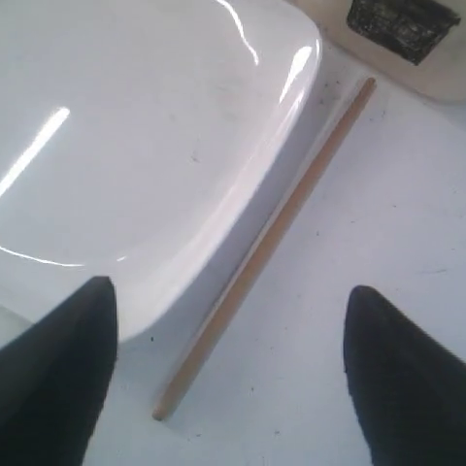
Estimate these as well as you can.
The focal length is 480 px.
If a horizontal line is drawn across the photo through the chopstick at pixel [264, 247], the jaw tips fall below it.
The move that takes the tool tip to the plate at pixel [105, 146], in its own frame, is 7.7 cm to the left, 1.1 cm up and 18.0 cm forward.
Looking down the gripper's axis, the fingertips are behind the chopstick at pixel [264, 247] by 14.3 cm.
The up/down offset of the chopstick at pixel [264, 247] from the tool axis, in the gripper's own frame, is 3.9 cm down.
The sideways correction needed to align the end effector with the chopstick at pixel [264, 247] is 1.6 cm to the right.
